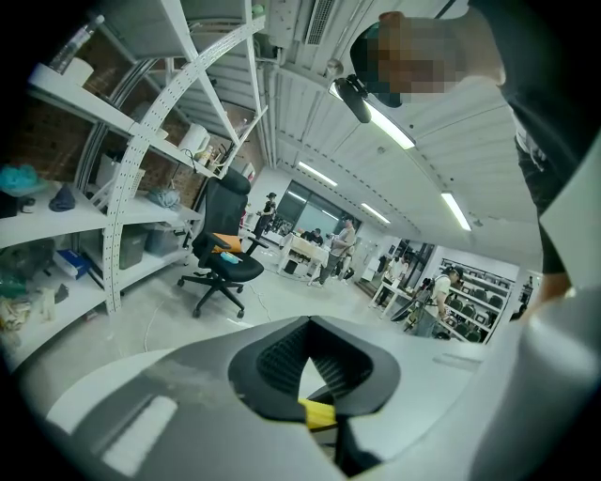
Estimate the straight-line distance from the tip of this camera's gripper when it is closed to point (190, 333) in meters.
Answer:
1.062

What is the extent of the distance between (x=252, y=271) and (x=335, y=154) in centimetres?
300.4

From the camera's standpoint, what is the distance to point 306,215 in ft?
14.488

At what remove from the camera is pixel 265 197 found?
14.052 feet

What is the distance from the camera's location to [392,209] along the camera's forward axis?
11.952ft

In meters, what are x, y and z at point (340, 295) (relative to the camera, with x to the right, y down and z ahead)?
(0.785, 1.118, 2.939)

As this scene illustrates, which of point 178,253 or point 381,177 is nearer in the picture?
point 178,253

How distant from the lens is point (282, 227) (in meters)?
4.496

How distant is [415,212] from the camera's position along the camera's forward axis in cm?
312.1

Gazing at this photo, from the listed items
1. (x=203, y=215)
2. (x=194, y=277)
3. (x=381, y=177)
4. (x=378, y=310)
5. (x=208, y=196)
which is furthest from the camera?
(x=378, y=310)

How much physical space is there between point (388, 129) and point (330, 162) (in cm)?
206.8

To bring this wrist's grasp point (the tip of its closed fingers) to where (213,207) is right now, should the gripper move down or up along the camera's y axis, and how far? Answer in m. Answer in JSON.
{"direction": "up", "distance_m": 0.347}

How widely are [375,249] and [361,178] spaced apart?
2453 mm

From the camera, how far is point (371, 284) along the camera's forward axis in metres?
4.761

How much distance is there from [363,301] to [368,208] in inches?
102.46

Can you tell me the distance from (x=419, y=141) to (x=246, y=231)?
10.146 ft

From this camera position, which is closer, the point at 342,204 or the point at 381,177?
the point at 381,177

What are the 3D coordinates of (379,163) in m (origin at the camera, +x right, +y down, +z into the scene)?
(1.465, -1.562, 2.349)

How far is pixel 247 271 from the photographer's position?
40.76 inches

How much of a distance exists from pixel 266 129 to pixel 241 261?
2722 millimetres

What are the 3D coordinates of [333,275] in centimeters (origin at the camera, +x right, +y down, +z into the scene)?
(90.5, 96.9, 424.3)

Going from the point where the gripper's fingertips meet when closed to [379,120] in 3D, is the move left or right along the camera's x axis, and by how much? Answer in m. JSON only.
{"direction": "right", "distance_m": 0.825}

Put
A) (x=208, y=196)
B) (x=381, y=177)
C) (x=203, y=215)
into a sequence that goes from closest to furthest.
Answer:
1. (x=208, y=196)
2. (x=203, y=215)
3. (x=381, y=177)

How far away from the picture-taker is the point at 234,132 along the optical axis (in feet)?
3.210

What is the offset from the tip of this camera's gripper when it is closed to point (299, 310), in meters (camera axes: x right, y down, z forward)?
(-0.071, 0.755, 1.523)

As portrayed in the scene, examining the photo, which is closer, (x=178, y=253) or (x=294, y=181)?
(x=178, y=253)

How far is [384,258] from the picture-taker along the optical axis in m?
4.565
